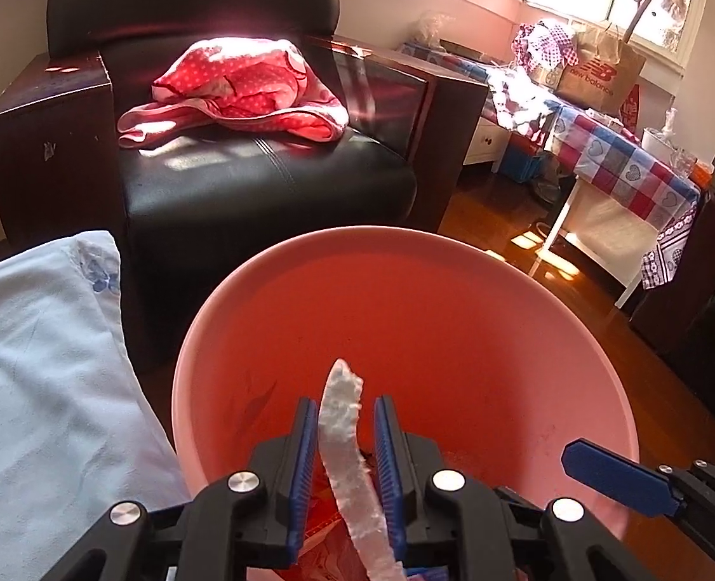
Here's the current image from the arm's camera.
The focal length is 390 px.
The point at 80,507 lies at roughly 4.6 in from the camera.
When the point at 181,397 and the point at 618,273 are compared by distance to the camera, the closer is the point at 181,397.
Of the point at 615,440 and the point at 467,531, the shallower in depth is the point at 467,531.
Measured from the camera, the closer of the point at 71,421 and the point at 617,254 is the point at 71,421.
